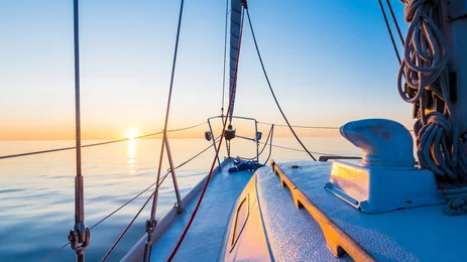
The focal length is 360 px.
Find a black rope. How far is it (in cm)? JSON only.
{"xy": [271, 90], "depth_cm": 401.2}
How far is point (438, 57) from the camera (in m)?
1.123
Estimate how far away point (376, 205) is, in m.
0.910
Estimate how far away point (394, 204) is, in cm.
92.5
